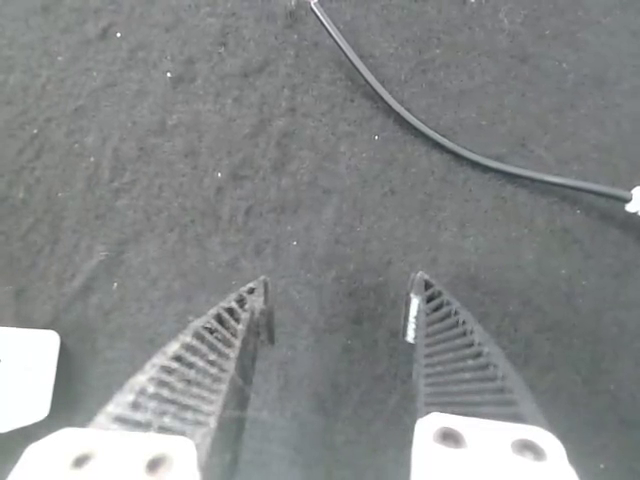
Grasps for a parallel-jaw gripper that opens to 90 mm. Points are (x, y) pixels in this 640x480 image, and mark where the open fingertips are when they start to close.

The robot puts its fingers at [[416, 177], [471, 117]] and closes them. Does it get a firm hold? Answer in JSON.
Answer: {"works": false, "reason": "misses"}

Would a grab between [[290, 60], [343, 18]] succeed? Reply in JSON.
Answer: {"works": false, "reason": "misses"}

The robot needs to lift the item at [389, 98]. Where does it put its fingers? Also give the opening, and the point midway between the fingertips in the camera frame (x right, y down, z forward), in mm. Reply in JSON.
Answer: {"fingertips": [[362, 128], [414, 81]], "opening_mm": 26, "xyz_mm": [27, -46, 164]}

